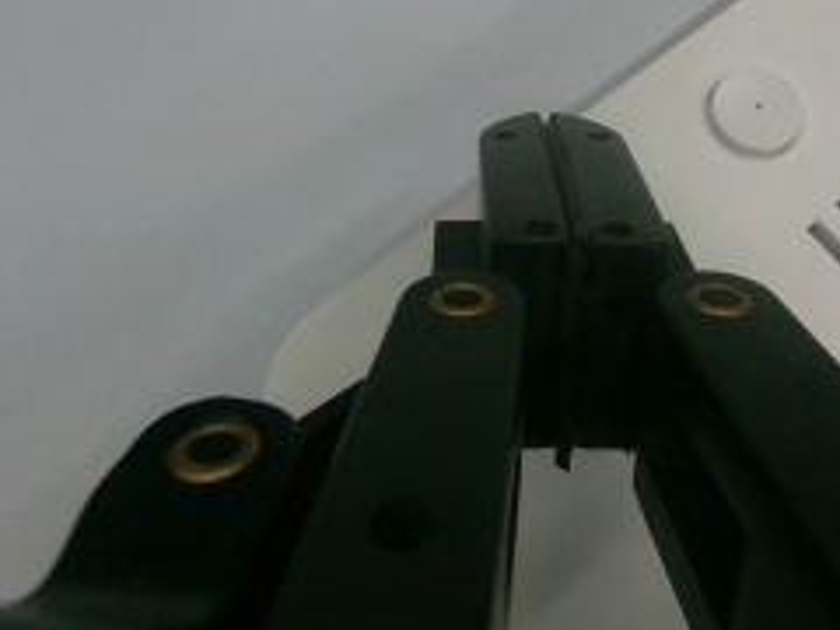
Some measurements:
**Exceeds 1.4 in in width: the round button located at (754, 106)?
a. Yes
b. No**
b. No

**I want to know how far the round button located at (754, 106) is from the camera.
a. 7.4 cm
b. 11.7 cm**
b. 11.7 cm

